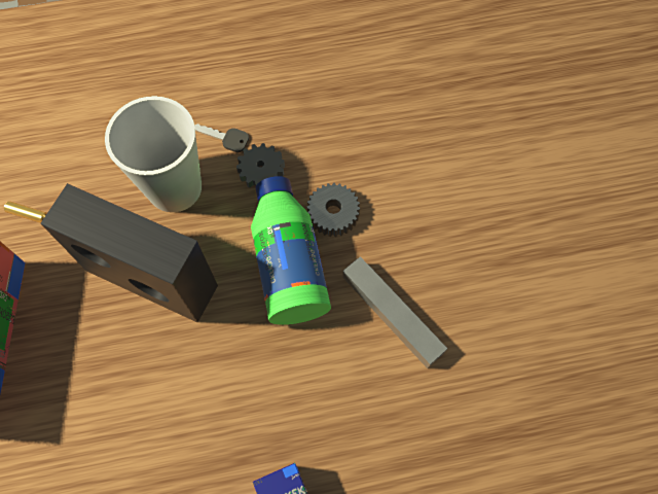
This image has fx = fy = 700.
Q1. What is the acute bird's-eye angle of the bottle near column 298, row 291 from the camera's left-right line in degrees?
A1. 78

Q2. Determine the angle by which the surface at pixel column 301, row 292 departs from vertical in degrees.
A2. 80

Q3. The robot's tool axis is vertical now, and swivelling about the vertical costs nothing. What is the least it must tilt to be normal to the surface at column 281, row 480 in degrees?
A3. 0

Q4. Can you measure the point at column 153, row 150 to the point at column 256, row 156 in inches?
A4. 3

